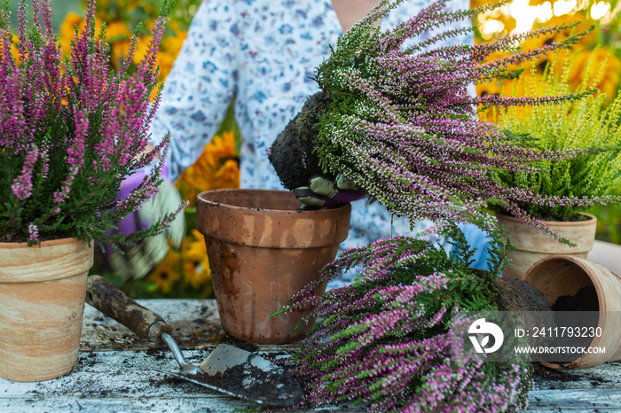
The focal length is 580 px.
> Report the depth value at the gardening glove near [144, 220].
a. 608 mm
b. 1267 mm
a
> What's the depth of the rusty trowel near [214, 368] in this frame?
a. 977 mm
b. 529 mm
b
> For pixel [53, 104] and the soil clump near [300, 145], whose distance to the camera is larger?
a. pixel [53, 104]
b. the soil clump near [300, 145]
b
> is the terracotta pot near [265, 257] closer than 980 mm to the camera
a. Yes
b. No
a
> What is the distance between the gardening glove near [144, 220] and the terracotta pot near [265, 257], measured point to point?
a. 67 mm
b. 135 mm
b
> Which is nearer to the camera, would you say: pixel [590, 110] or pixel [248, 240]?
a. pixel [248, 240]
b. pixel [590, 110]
a
